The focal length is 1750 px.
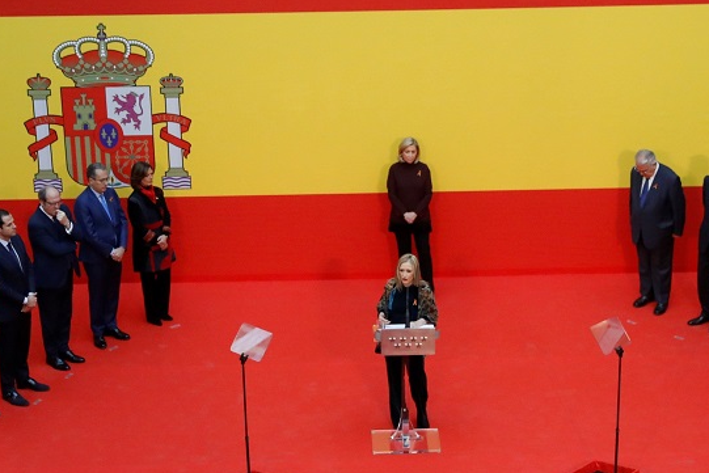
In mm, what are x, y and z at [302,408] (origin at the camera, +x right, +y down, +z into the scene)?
(-421, 1379, 14019)

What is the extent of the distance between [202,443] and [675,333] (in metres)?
4.35

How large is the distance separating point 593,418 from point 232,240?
4155mm

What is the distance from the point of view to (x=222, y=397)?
46.6 ft

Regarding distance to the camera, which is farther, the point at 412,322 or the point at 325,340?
the point at 325,340

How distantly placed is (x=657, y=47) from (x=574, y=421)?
3859mm

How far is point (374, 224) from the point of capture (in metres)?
16.2

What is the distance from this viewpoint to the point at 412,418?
1383 cm

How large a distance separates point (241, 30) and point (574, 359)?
4.15m

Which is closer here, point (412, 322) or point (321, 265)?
point (412, 322)

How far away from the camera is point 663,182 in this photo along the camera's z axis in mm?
15157

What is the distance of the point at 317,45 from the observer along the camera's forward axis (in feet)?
51.5

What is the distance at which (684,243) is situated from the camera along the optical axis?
16275mm

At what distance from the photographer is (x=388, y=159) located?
16.0 meters

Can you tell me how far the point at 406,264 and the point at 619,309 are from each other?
12.4 feet

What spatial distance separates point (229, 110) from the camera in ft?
52.0

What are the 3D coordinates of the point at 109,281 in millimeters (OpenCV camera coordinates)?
(-2099, 383, 15010)

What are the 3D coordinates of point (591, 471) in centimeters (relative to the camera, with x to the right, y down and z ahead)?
(174, 172, 1276)

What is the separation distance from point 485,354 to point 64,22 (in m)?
4.72

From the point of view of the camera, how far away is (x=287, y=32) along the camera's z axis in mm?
15661

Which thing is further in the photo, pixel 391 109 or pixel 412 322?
pixel 391 109
